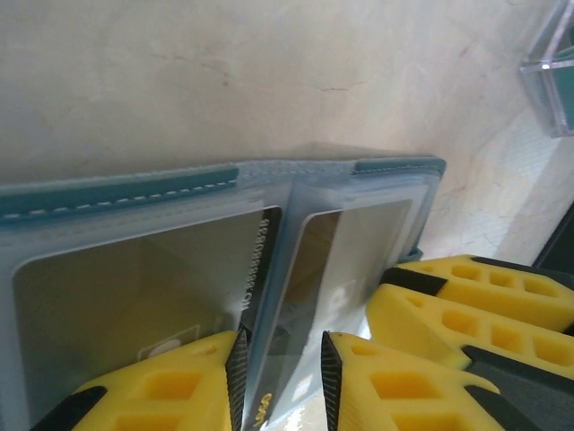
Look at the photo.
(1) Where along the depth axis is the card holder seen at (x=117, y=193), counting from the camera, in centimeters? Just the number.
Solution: 6
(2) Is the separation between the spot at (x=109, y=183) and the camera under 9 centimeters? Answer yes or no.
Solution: yes
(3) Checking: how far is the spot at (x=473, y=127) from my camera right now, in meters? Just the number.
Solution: 0.15
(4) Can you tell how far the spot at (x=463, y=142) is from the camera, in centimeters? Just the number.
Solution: 15
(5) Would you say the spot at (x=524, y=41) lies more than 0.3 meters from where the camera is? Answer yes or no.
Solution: no
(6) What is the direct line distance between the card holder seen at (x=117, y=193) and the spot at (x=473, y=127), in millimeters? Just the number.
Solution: 145
